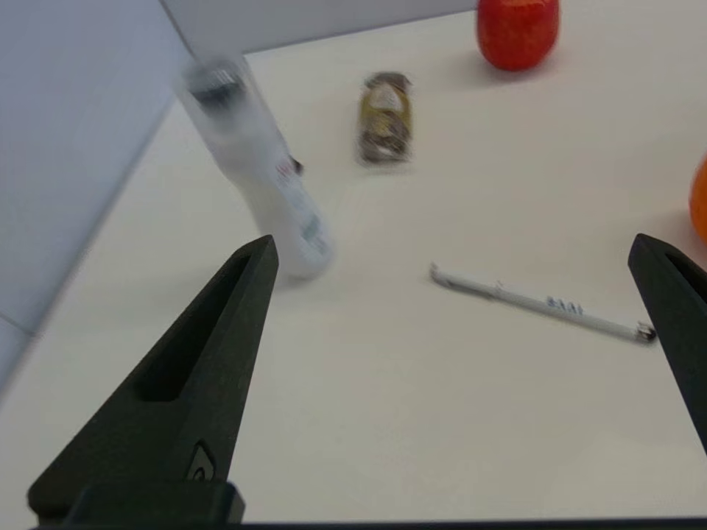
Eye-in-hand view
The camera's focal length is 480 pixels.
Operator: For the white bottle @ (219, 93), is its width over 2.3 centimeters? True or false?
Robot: True
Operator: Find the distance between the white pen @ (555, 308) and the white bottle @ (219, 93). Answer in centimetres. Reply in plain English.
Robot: Around 21.0 centimeters, point to point.
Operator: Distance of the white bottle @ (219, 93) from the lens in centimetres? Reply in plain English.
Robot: Depth: 23.0 centimeters.
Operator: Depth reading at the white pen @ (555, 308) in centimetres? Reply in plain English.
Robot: About 27.2 centimeters.
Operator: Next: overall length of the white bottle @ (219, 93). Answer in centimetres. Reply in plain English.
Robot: 14.2 centimeters or so.
